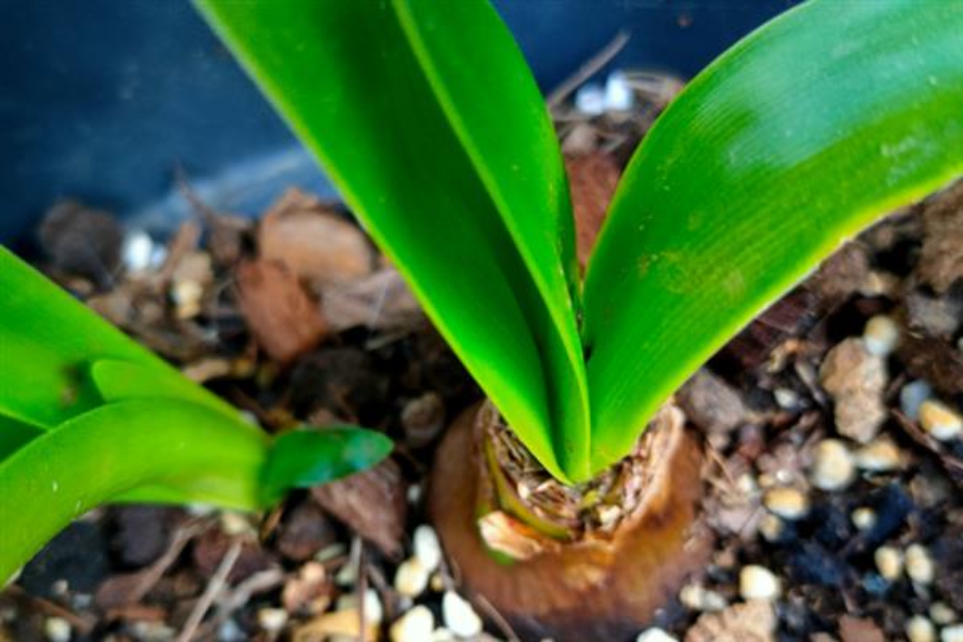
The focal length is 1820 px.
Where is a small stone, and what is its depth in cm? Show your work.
Position in the image: (856, 389)
Opposite edges: (846, 339), (865, 442)
Span in pixels = sqrt((865 - 846)^2 + (442 - 339)^2) = 105 px
Physical span: about 2.5 cm
Distance from the camera = focal length * physical span / span in pixels = 1820 * 2.5 / 105 = 43.3 cm
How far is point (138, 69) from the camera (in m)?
0.482
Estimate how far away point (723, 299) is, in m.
0.338
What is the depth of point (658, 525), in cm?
42.6
